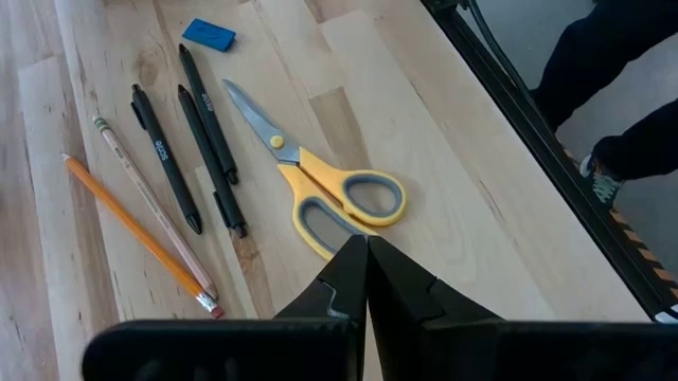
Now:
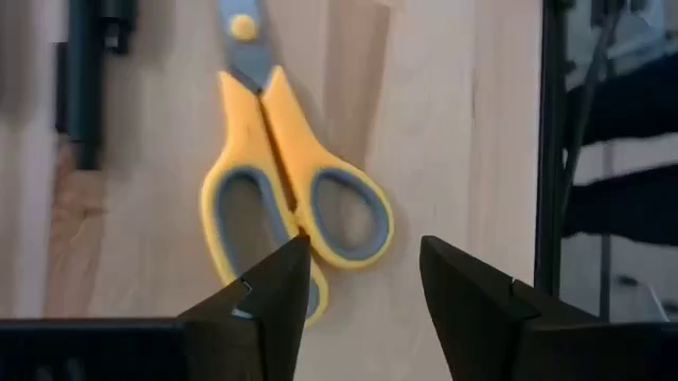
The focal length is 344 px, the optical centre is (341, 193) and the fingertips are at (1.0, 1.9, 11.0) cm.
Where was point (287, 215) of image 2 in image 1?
[340, 211]
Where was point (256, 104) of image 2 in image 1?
[298, 169]
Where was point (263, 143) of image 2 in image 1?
[310, 184]
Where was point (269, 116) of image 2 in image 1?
[307, 171]
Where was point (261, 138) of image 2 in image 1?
[308, 182]
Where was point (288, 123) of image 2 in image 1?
[317, 168]
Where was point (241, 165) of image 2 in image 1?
[305, 199]
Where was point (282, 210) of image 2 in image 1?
[336, 210]
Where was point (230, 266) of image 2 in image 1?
[326, 250]
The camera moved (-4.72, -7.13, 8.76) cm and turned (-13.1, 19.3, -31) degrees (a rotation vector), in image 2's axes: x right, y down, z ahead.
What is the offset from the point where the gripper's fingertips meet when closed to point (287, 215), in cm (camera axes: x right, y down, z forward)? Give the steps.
In image 1: (340, 211)
Lens distortion: small
Corrected for the turn = (340, 211) rotated by (13.1, -19.3, 31) degrees = (236, 98)
Parallax in y = 98 - 215 = -117 px
Pixels from centre = 98 - 193 = -95 px
Depth = (focal length × move down - pixels from centre × move ahead) / parallax = (344 × (-7.13) - (-95) × 8.76) / (-117) = (-2452.72 - (-832.2)) / (-117) = -1620.52 / (-117) = 13.9 cm
Right of the camera = (x - centre x) × depth / focal length = (287 - 341) × 13.9 / 344 = -2.2 cm
Down from the camera = (y - centre y) × depth / focal length = (215 - 193) × 13.9 / 344 = 0.9 cm
Offset = (right, down, depth) - fingertips = (-2.2, 0.9, 13.9) - (1.0, 1.9, 11.0) = (-3.2, -1.0, 2.9) cm
Would closing now pinch that exact spot? no
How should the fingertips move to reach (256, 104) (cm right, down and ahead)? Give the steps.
In image 1: (298, 169)
Lens distortion: small
Corrected for the turn = (298, 169) rotated by (13.1, -19.3, 31) degrees = (216, 28)
Parallax in y = 28 - 104 = -76 px
Pixels from centre = 28 - 193 = -165 px
Depth = (focal length × move down - pixels from centre × move ahead) / parallax = (344 × (-7.13) - (-165) × 8.76) / (-76) = (-2452.72 - (-1445.4)) / (-76) = -1007.32 / (-76) = 13.3 cm
Right of the camera = (x - centre x) × depth / focal length = (256 - 341) × 13.3 / 344 = -3.3 cm
Down from the camera = (y - centre y) × depth / focal length = (104 - 193) × 13.3 / 344 = -3.4 cm
Offset = (right, down, depth) - fingertips = (-3.3, -3.4, 13.3) - (1.0, 1.9, 11.0) = (-4.3, -5.3, 2.3) cm
Would closing now pinch that exact spot? no
